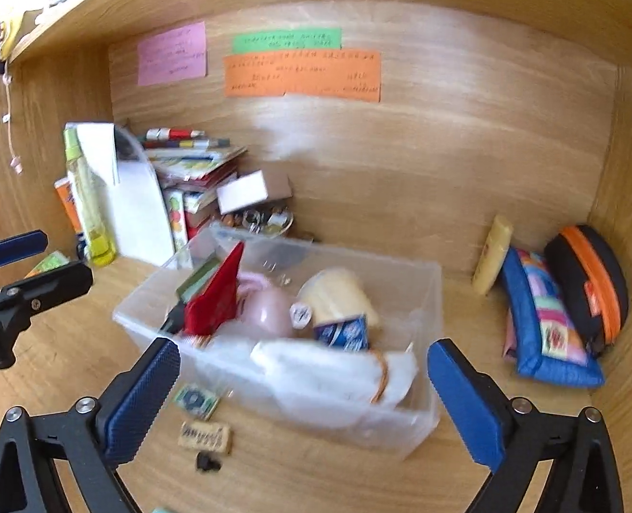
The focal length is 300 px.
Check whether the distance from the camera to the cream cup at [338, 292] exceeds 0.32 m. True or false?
false
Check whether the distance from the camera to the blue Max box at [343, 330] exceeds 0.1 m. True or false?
true
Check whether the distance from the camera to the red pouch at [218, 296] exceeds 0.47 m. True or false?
false
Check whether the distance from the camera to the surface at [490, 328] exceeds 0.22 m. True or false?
true
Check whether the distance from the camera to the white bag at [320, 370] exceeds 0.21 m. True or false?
false
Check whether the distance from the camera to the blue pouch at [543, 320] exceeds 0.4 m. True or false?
false
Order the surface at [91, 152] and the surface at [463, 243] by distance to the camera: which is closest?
the surface at [91, 152]
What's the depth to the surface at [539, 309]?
0.234 m
